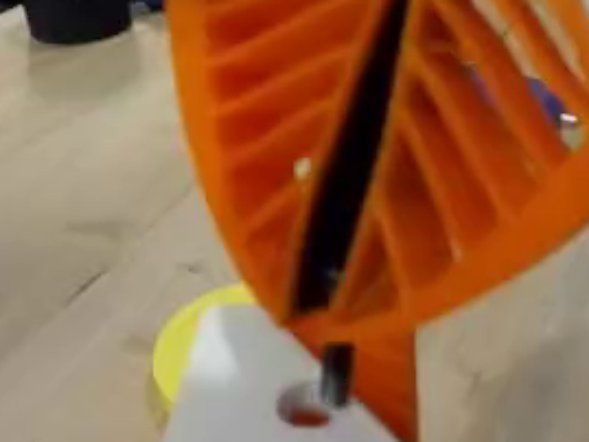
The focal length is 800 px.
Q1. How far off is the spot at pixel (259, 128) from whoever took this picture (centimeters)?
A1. The spot at pixel (259, 128) is at a depth of 14 cm.

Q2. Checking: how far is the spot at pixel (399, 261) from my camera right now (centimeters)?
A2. Relative to the camera, the spot at pixel (399, 261) sits at a depth of 12 cm.

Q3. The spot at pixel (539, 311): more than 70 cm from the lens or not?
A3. Nope.

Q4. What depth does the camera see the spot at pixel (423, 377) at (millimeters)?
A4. The depth of the spot at pixel (423, 377) is 374 mm.

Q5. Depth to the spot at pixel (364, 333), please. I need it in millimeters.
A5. Relative to the camera, the spot at pixel (364, 333) sits at a depth of 132 mm.

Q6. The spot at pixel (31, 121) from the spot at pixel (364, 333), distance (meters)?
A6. The straight-line distance between the spot at pixel (31, 121) and the spot at pixel (364, 333) is 0.51 m.

